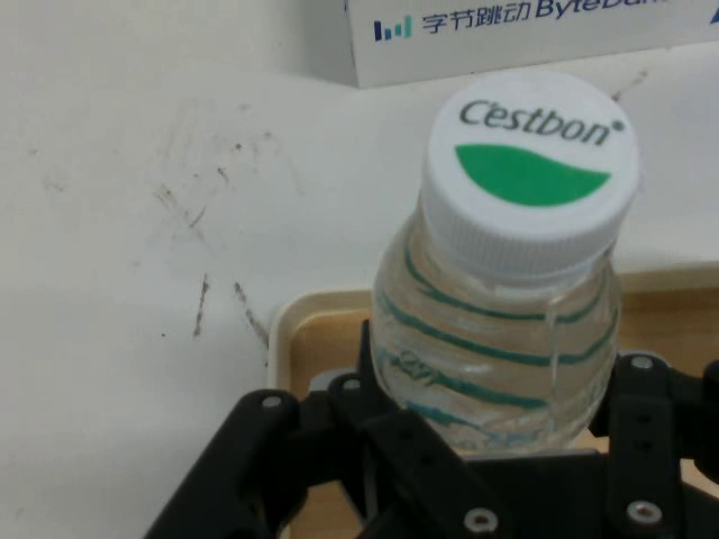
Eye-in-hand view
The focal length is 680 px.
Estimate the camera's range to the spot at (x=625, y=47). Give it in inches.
The depth is 14.1 inches.

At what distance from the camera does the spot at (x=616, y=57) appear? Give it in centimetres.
The camera is 35.8 centimetres from the spot at (x=616, y=57).

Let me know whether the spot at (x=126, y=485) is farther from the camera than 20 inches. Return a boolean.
False

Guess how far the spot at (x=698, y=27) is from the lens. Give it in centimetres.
It's 35.1 centimetres away.

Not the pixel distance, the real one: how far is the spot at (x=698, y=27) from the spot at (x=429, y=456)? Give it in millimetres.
About 330 millimetres.

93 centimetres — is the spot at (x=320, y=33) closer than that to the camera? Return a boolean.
True

